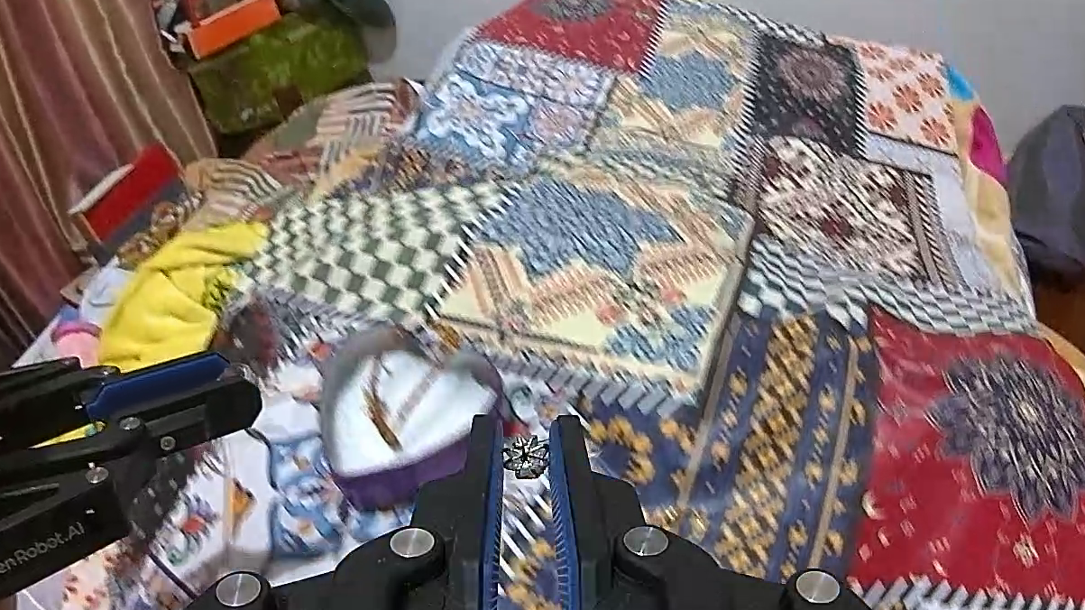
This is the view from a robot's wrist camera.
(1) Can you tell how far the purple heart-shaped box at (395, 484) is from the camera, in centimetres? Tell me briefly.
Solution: 25.4 cm or so.
